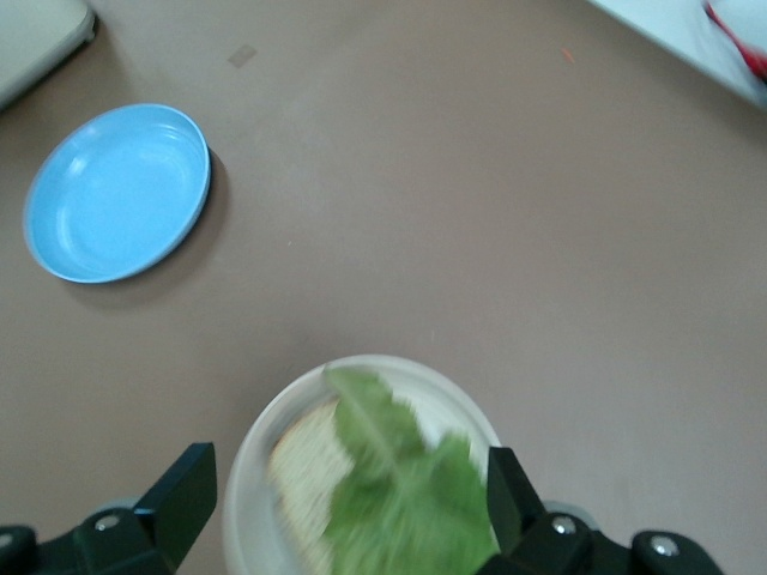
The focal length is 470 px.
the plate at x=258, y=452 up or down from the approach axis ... down
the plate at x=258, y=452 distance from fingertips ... 0.209 m
